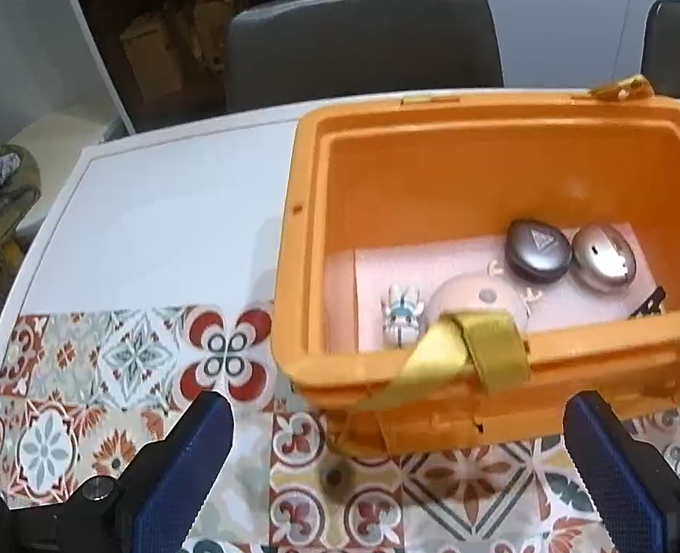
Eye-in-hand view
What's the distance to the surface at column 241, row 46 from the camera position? 54.8 cm.
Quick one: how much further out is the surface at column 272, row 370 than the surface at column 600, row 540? 12.1 cm.
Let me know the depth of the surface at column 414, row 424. 28.2 cm.
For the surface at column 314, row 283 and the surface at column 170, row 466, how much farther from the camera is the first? 13.9 cm.
